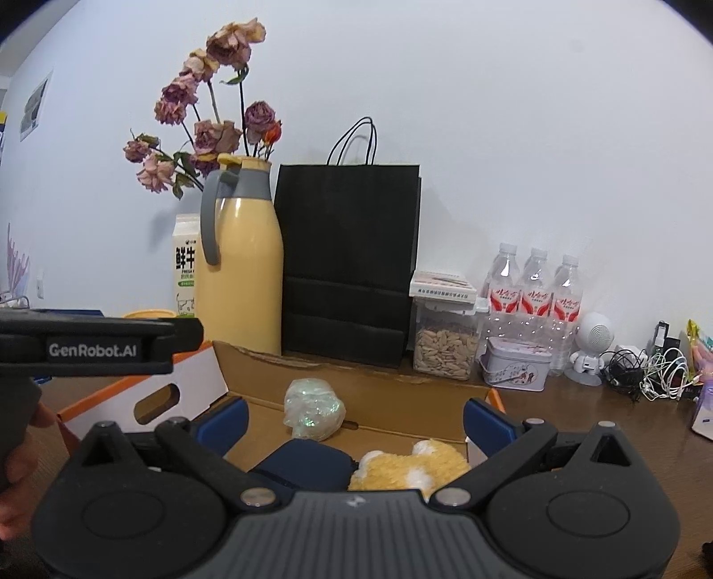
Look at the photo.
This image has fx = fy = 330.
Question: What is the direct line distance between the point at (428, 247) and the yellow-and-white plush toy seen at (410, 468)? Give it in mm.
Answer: 472 millimetres

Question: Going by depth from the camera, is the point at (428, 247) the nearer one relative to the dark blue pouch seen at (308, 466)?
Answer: no

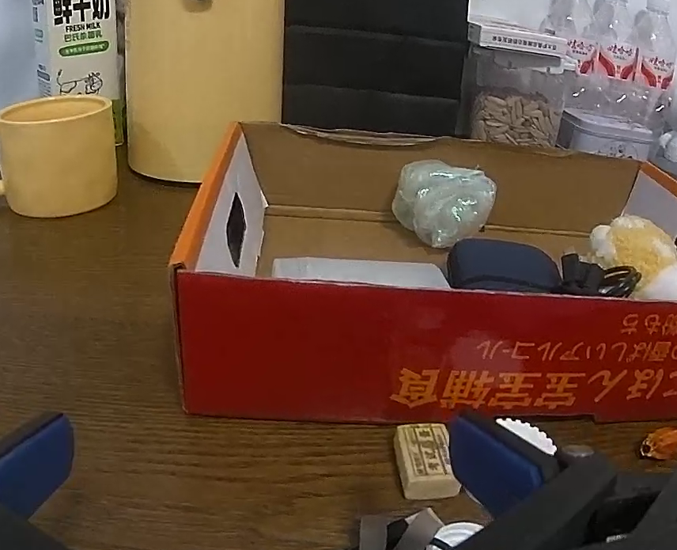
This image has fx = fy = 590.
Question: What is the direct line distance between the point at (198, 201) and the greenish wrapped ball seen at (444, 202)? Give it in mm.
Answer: 178 millimetres

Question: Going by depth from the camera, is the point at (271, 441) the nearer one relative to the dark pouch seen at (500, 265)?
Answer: yes

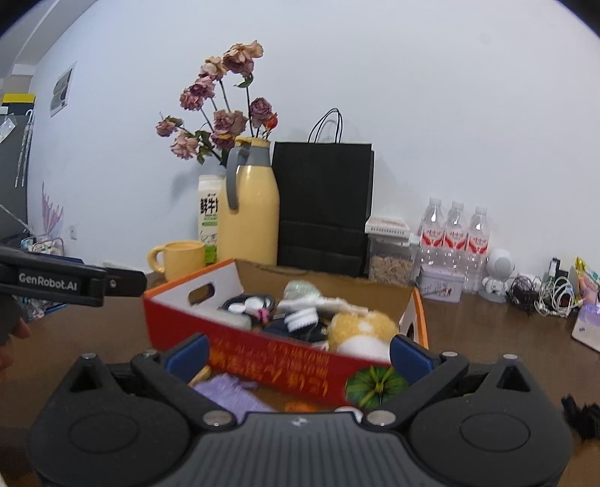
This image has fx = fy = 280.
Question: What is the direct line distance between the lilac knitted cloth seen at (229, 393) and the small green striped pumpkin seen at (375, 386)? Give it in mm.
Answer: 142 millimetres

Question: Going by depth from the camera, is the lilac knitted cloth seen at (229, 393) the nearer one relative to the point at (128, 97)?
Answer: yes

